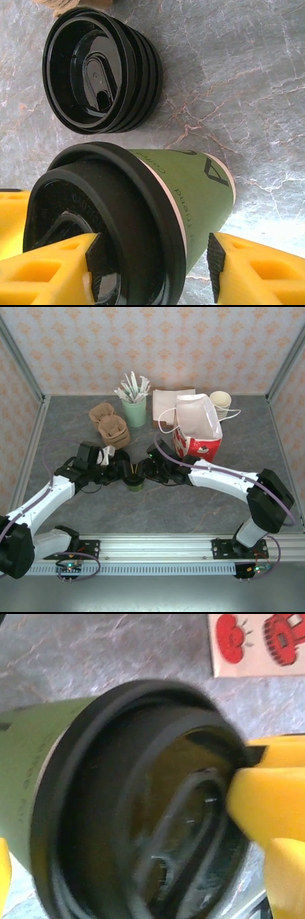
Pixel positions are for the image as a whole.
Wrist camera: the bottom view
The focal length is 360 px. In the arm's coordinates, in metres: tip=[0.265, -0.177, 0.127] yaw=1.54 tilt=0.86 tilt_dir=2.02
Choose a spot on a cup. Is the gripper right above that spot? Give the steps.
Cup: at (17, 766)
Where the gripper would land: (136, 854)
Offset right in the image ≈ -0.009 m
Offset up in the image ≈ 0.018 m
Image right, in the arm's axes = (cos(yaw), sin(yaw)) = (cos(1.54), sin(1.54)) = (0.031, 1.000)
Image up, in the arm's axes = (-sin(yaw), cos(yaw)) = (-1.000, 0.031)
Move = offset right × image right + offset up × image up = -0.009 × (0.031, 1.000) + 0.018 × (-1.000, 0.031) = (-0.018, -0.008) m
New position = tip + move = (0.265, -0.177) + (-0.018, -0.008) = (0.247, -0.185) m
Length of the move = √((-0.018)² + (-0.008)²) = 0.01970 m
Lined up (within 0.02 m)? 0.01970 < 0.02, so yes
